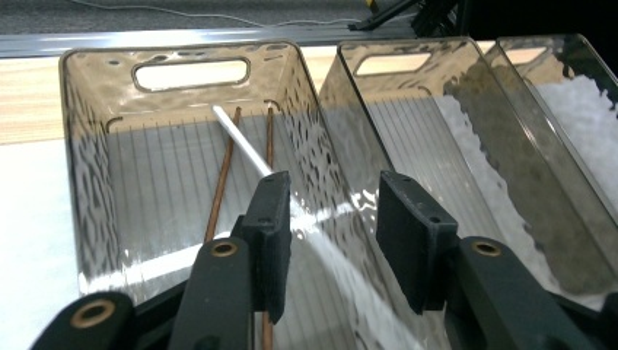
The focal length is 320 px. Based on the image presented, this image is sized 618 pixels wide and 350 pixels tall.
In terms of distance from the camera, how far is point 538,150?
0.892ft

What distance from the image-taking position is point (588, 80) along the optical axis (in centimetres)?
38.0

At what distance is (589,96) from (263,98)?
39.4 centimetres

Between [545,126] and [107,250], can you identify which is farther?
[545,126]

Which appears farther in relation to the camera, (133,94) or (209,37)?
(209,37)

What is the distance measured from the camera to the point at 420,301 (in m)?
0.078

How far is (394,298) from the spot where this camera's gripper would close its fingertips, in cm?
10.5

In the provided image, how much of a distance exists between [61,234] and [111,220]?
3.6 cm

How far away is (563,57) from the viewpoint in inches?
15.58

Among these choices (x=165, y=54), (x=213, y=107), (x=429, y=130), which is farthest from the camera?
(x=429, y=130)

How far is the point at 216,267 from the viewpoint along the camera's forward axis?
0.063 metres

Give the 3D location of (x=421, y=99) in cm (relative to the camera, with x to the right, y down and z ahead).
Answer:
(13.0, -8.7, 36.4)

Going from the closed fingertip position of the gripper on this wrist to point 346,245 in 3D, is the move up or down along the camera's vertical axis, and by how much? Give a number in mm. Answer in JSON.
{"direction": "down", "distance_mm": 43}

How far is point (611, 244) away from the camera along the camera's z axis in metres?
0.265

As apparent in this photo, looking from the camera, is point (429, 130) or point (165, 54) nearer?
point (165, 54)

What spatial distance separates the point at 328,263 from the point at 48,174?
0.220m

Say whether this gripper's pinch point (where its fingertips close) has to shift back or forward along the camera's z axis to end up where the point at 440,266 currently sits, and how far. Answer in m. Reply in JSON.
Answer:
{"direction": "back", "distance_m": 0.039}

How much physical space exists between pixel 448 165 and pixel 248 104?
21.5cm

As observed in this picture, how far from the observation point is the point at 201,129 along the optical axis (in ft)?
0.902

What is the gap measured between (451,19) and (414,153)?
4.448 feet

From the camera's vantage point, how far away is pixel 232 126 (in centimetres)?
27.7

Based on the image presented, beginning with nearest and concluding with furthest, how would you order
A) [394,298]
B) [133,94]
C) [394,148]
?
[394,298] → [133,94] → [394,148]

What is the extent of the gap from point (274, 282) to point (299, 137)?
204 mm

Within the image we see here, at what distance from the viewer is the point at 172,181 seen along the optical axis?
25.0 centimetres

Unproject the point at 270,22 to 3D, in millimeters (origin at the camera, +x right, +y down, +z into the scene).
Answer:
(-153, -608, 1254)

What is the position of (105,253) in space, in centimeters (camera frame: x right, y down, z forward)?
(-12.1, 4.6, 18.7)

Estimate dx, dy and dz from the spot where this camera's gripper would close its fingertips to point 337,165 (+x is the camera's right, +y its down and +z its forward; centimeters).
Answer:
(1.0, -1.4, 10.4)
